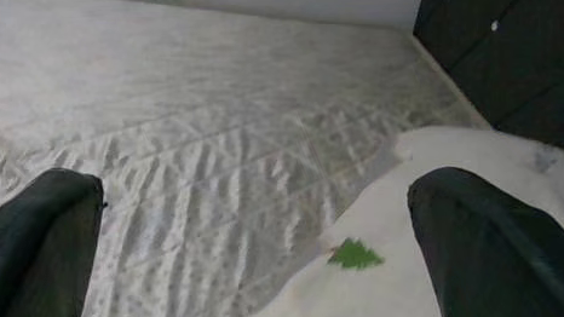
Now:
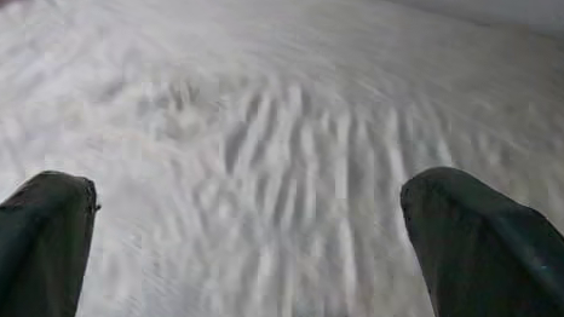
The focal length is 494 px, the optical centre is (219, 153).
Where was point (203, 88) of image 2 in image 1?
[12, 156]
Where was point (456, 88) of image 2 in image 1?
[275, 107]
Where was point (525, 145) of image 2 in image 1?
[323, 160]
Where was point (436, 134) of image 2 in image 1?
[238, 165]
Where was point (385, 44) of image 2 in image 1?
[218, 67]
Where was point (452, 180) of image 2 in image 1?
on the gripper
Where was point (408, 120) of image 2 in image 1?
[214, 153]
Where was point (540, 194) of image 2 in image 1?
[318, 212]
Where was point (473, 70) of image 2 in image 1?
[299, 83]
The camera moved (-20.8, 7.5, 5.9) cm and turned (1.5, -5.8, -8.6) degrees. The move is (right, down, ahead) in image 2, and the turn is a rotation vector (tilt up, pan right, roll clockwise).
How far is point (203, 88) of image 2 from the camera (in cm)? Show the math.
Same point in image 1: (12, 156)
Lens distortion: small
Corrected for the turn = (12, 156) rotated by (-1.5, 5.8, 8.6) degrees = (69, 142)
Shift in x = 69 - 203 = -134 px
Pixels from centre = 69 - 219 = -150 px
Depth = (focal length * move right - pixels from centre * move ahead) / shift = (494 * (-20.8) - (-150) * 5.9) / (-134) = (-10275.2 - (-885)) / (-134) = -9390.2 / (-134) = 70.1 cm
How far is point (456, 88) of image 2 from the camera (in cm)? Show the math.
Same point in image 1: (275, 107)
Lens distortion: small
Corrected for the turn = (275, 107) rotated by (-1.5, 5.8, 8.6) degrees = (332, 132)
Shift in x = 332 - 456 = -124 px
Pixels from centre = 332 - 219 = 113 px
Depth = (focal length * move right - pixels from centre * move ahead) / shift = (494 * (-20.8) - 113 * 5.9) / (-124) = (-10275.2 - 666.7) / (-124) = -10941.9 / (-124) = 88.2 cm
